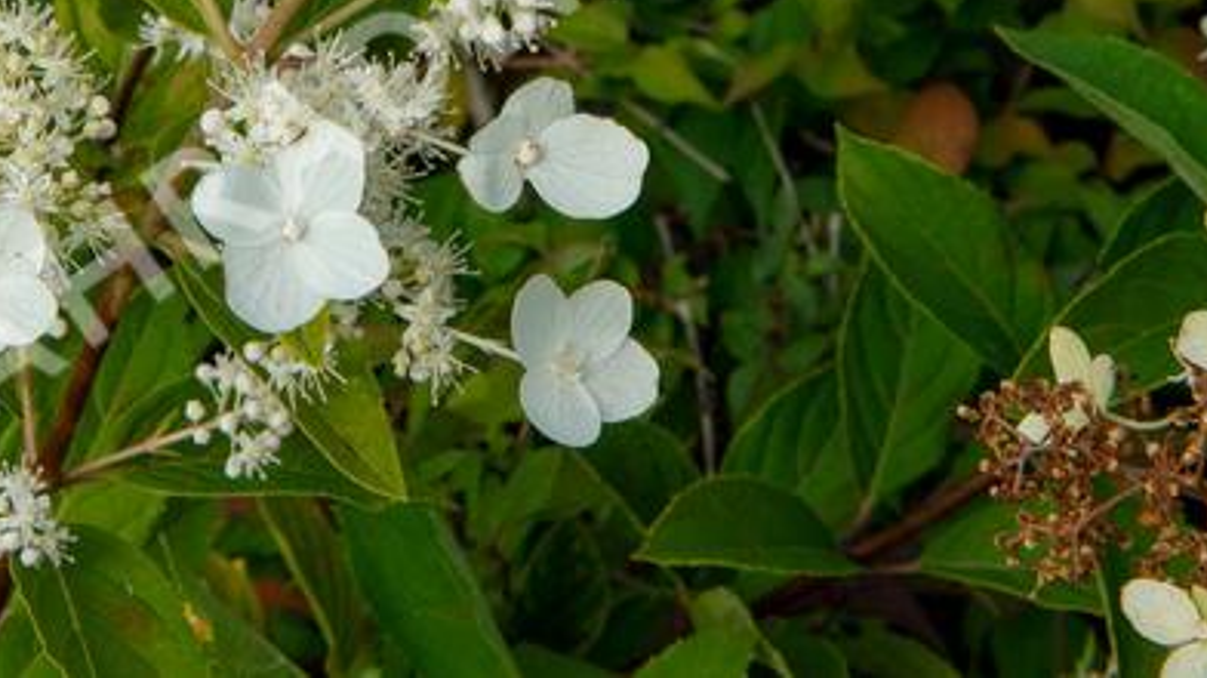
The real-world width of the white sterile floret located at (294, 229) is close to 2.9 cm.
